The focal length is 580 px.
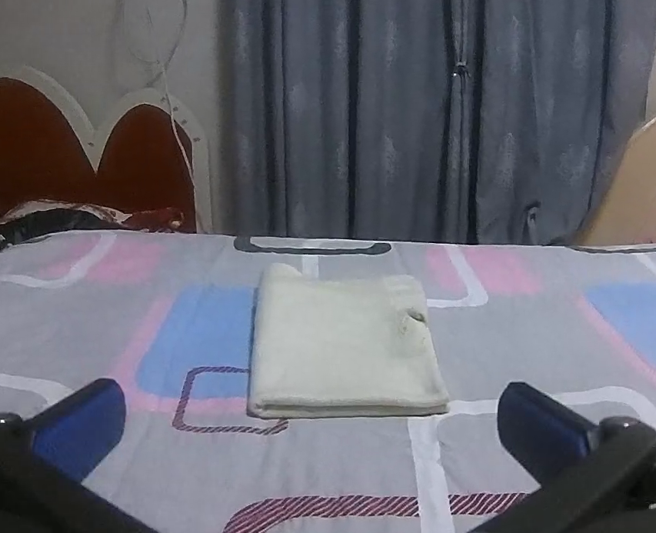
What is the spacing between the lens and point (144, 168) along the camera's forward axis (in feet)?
5.68

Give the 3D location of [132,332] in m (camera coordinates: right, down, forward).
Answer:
(-0.207, 0.071, 0.581)

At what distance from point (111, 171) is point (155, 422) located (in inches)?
57.90

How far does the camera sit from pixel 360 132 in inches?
65.21

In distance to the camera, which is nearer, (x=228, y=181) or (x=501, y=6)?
(x=501, y=6)

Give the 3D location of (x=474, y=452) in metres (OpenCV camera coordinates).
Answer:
(0.115, 0.145, 0.419)

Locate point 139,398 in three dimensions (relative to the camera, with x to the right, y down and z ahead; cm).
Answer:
(-16.4, 11.6, 47.3)

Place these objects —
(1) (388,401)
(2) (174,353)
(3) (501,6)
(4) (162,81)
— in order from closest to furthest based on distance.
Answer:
1. (1) (388,401)
2. (2) (174,353)
3. (3) (501,6)
4. (4) (162,81)

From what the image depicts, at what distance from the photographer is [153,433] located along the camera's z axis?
17.02 inches

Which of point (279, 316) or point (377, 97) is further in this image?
point (377, 97)

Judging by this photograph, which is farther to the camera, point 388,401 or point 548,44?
point 548,44

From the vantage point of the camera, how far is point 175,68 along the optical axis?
1694mm

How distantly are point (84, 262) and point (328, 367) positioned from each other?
42.6 cm

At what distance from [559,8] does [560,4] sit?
13mm

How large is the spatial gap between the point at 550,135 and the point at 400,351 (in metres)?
1.32

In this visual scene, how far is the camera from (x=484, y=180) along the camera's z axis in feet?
5.50

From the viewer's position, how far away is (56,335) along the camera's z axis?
558 mm

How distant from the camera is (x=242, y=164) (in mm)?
1703

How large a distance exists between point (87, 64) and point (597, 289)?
164.2 cm

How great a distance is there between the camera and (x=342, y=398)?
18.32 inches

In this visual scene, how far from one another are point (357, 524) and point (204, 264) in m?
0.50

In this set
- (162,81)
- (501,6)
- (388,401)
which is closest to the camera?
(388,401)

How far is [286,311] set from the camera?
1.912 ft
